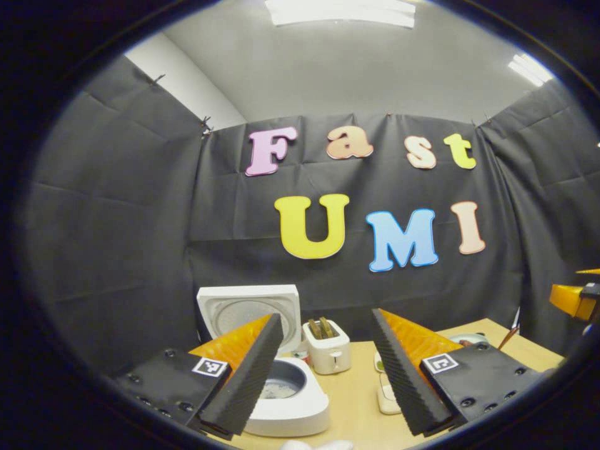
The point at (312, 325) is how far from the camera (millimetres)? Roughly is fine. Answer: 670
The point at (329, 92) closer than the point at (336, 287)? Answer: no
Estimate the distance from the camera to the point at (451, 256). (Unit: millimetres) Roughly is fine. Answer: 788
Estimate the distance from the camera to the point at (492, 252). (Unit: millimetres) Roughly is fine. Answer: 707
is the point at (375, 166) further away than 600 millimeters from cam Answer: yes
i need the depth for the point at (417, 322)
(Unit: millimetres) Roughly is fine. Answer: 777
